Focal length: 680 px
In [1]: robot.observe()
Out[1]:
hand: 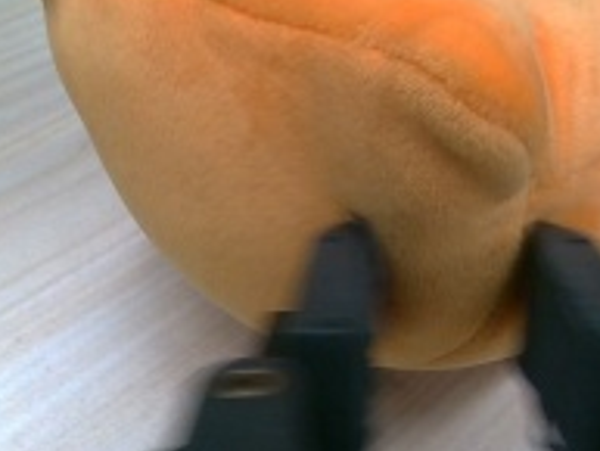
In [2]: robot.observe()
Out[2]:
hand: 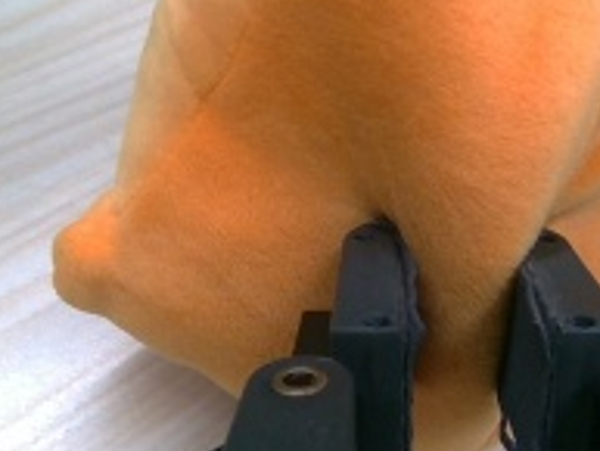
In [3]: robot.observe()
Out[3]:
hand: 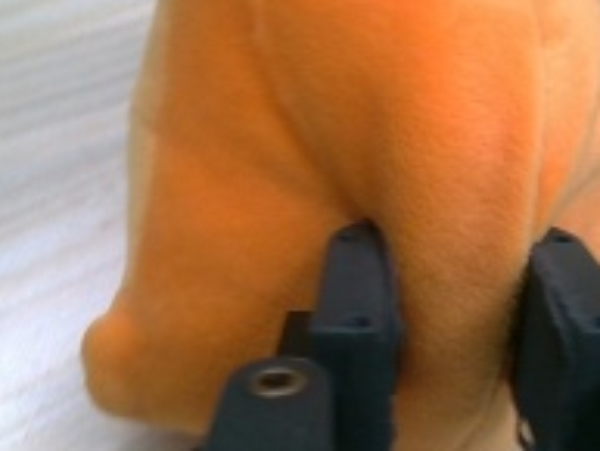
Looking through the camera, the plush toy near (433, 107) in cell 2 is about 0.082 m away.
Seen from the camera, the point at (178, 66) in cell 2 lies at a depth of 0.102 m.
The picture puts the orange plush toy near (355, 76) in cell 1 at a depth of 0.088 m.
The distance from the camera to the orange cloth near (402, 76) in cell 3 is 0.086 m.
